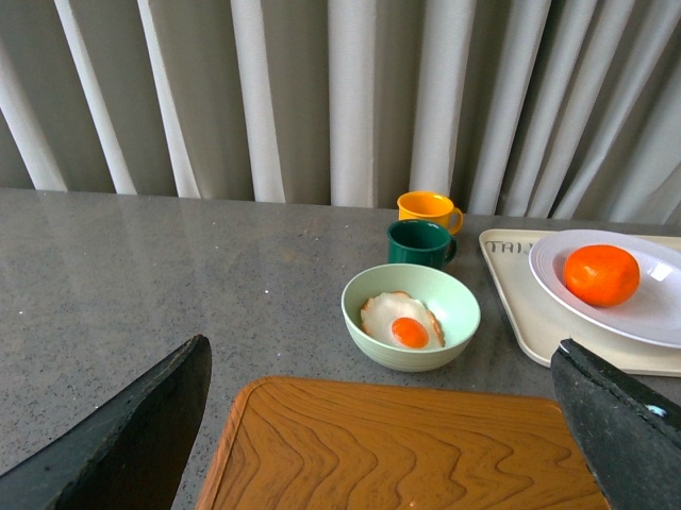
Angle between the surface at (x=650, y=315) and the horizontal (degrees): 2
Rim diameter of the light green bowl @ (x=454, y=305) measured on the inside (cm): 12.6
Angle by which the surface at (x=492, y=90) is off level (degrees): 85
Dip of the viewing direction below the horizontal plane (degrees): 31
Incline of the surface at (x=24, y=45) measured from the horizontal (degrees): 85
